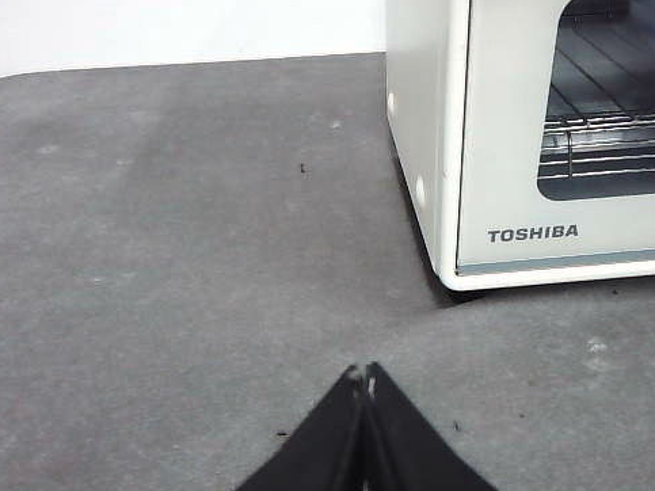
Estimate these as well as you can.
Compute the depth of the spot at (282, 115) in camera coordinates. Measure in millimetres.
Close to 544 mm.
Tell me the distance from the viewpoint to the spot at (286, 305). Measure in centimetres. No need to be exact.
33 cm or so.
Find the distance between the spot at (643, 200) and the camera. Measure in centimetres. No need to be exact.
Looks like 27 cm.
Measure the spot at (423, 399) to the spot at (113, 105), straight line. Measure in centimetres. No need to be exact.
It's about 45 cm.
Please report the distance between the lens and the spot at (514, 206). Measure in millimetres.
267 mm or so.
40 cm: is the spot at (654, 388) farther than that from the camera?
no
